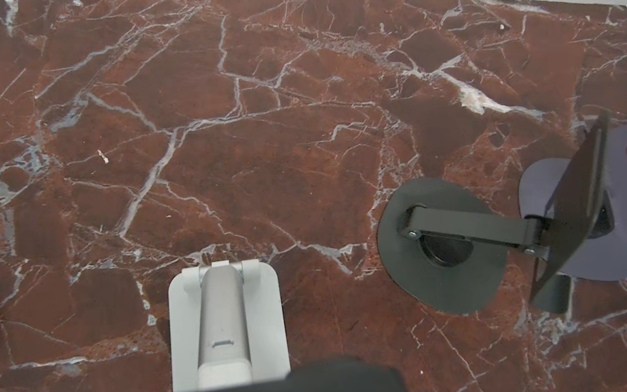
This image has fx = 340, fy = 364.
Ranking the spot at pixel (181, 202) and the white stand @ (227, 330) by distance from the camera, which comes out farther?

The spot at pixel (181, 202).

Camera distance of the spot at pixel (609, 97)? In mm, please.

314 mm.

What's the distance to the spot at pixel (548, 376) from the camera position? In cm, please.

21.8 cm.

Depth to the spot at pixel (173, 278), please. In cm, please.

18.7 cm.

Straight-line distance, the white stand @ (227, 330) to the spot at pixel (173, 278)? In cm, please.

6.9 cm.

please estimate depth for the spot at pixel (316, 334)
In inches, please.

7.8 in.

